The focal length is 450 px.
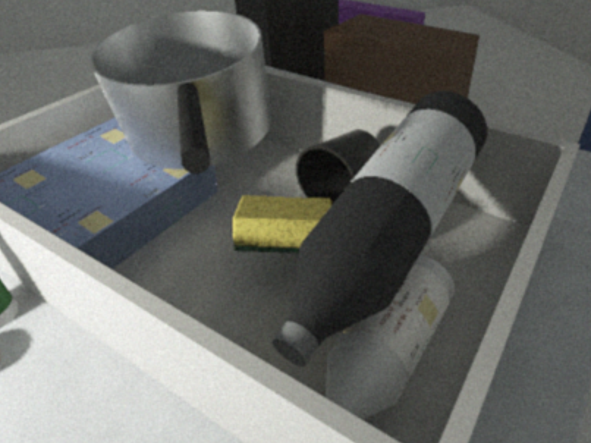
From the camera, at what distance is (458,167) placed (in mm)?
411

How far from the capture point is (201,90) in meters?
0.485

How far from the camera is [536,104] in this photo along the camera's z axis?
7.470ft

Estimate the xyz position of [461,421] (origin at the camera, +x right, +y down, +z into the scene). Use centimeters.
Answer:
(9.4, 11.3, 25.1)

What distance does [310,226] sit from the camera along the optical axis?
17.57 inches

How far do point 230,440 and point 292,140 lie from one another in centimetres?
44.9

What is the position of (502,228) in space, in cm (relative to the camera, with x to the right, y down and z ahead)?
(25.7, 0.8, 54.0)

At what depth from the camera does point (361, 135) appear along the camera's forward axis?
52.2 cm

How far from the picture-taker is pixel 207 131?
0.522 m

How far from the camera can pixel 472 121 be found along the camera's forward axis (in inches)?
17.26

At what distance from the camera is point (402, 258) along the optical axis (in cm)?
34.7

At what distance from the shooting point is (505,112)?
2233 mm

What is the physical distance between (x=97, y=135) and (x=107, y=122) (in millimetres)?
33

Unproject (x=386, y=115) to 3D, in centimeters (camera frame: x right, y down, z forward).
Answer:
(11.9, -13.9, 57.1)

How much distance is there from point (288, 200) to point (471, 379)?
0.914 feet

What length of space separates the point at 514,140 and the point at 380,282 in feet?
0.912
